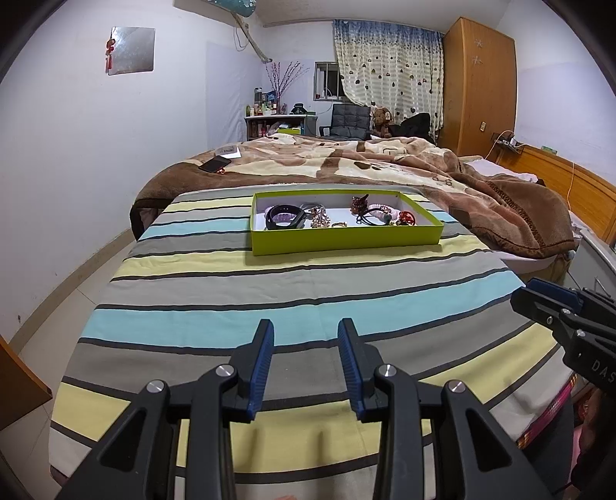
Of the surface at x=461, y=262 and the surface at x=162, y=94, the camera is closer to the surface at x=461, y=262.
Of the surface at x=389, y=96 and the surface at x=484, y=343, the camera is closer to the surface at x=484, y=343.
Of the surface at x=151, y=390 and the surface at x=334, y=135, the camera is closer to the surface at x=151, y=390.
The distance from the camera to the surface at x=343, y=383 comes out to 15 cm.
